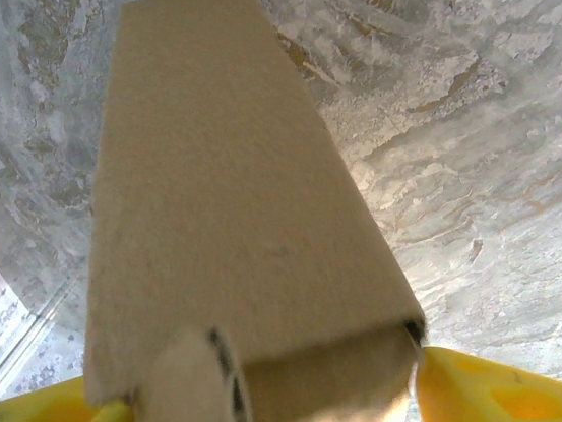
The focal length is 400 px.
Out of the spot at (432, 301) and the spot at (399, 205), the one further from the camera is the spot at (432, 301).
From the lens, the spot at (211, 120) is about 0.105m away.
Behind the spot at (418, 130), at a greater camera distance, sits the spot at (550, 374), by 0.132m.
